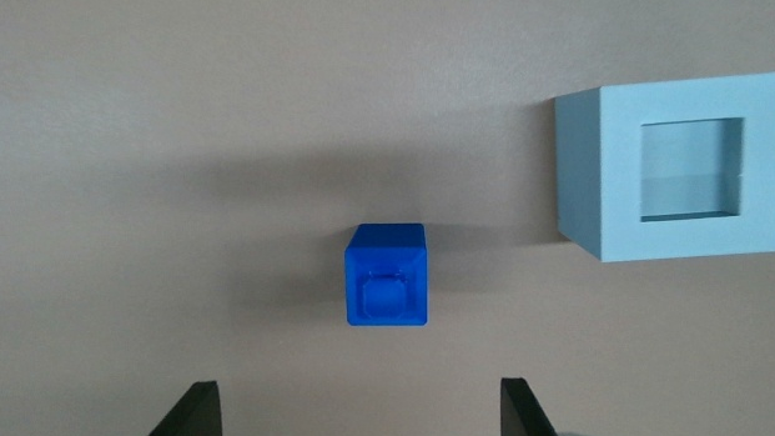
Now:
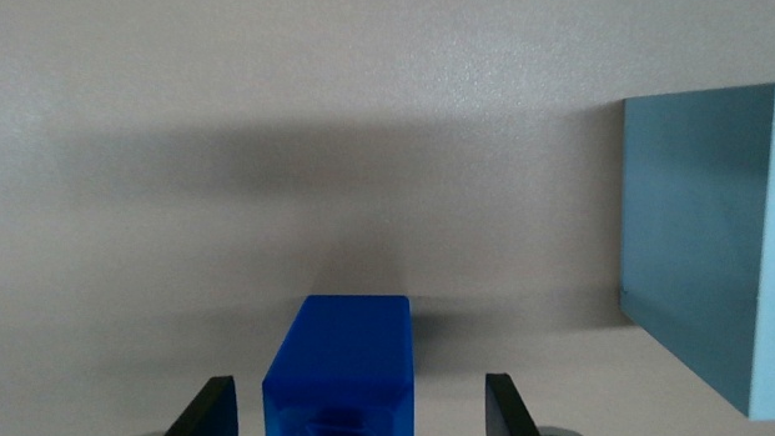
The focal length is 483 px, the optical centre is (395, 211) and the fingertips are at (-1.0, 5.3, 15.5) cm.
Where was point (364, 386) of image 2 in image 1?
[401, 251]
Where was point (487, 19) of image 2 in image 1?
[468, 50]
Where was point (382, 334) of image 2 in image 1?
[408, 235]
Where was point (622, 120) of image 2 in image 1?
[553, 111]
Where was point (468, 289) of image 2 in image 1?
[461, 218]
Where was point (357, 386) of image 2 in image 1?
[397, 251]
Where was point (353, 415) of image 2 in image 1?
[395, 266]
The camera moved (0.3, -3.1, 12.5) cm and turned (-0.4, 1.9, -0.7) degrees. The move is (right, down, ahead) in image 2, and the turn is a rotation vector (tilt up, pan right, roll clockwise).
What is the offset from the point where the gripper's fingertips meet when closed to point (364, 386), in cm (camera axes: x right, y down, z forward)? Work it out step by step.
Same point in image 1: (401, 251)
Lens distortion: small
With the camera's turn undone = (401, 251) rotated by (0.4, -1.9, 0.7) degrees = (385, 248)
Shift in y = 248 - 386 = -138 px
Pixels from centre = 248 - 211 = 37 px
Depth = (focal length × move down - pixels from centre × move ahead) / shift = (483 × (-3.1) - 37 × 12.5) / (-138) = (-1497.3 - 462.5) / (-138) = -1959.8 / (-138) = 14.2 cm
Right of the camera = (x - centre x) × depth / focal length = (364 - 395) × 14.2 / 483 = -0.9 cm
Down from the camera = (y - centre y) × depth / focal length = (386 - 211) × 14.2 / 483 = 5.1 cm
From the fingertips = (right, down, depth) - fingertips = (-0.9, 5.1, 14.2) - (-1.0, 5.3, 15.5) = (0.1, -0.2, -1.3) cm
Would the fingertips close on that exact spot? yes
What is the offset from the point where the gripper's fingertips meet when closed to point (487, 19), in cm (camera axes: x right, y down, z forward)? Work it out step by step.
Same point in image 1: (468, 50)
Lens distortion: small
With the camera's turn undone = (468, 50) rotated by (0.4, -1.9, 0.7) degrees = (454, 48)
Shift in x = 454 - 487 = -33 px
Pixels from centre = 454 - 395 = 59 px
Depth = (focal length × move right - pixels from centre × move ahead) / shift = (483 × 0.3 - 59 × 12.5) / (-33) = (144.9 - 737.5) / (-33) = -592.6 / (-33) = 18.0 cm
Right of the camera = (x - centre x) × depth / focal length = (487 - 395) × 18.0 / 483 = 3.4 cm
Down from the camera = (y - centre y) × depth / focal length = (19 - 211) × 18.0 / 483 = -7.2 cm
From the fingertips = (right, down, depth) - fingertips = (3.4, -7.2, 18.0) - (-1.0, 5.3, 15.5) = (4.4, -12.5, 2.5) cm
Would the fingertips close on that exact spot? no
